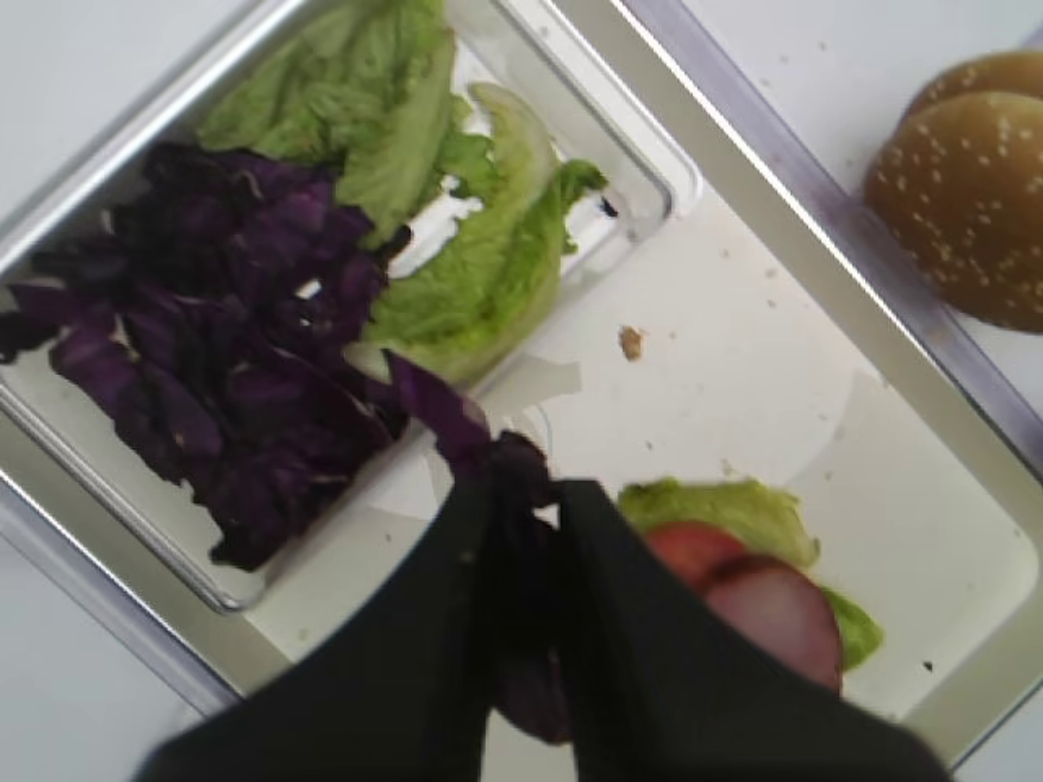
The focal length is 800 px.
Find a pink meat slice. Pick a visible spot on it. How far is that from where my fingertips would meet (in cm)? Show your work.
Where the fingertips would meet: pixel (529, 537), depth ~ 12.1 cm
Pink meat slice: pixel (766, 598), depth ~ 26.4 cm
Ahead = object depth - fingertip depth = 26.4 - 12.1 = 14.3 cm
Right of the fingertips ~ 7.9 cm
Down from the fingertips ~ 5.3 cm
Total distance = sqrt(ahead**2 + right**2 + down**2) = sqrt(14.3**2 + 7.9**2 + 5.3**2) = 17.2 cm
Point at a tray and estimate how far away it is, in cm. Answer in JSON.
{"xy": [183, 525], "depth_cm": 28.7}
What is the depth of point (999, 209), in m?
0.223
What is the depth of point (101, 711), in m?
0.291
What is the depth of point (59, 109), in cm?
27.5
